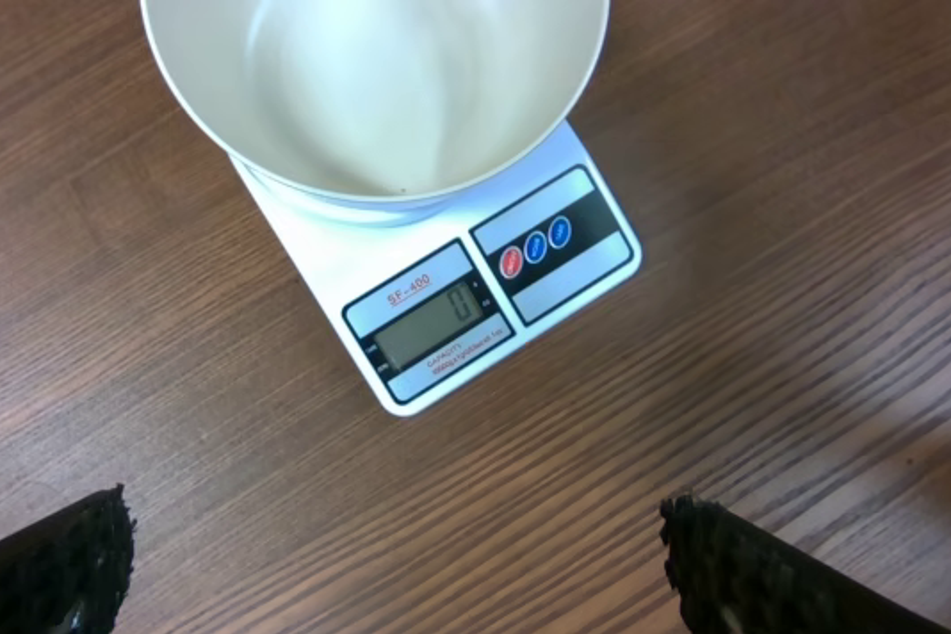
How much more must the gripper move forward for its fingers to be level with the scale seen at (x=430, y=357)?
Approx. 17.3 cm.
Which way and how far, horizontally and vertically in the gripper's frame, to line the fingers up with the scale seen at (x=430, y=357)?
0.9 cm to the right, 6.6 cm down.
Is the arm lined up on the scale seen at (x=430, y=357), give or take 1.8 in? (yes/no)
No.
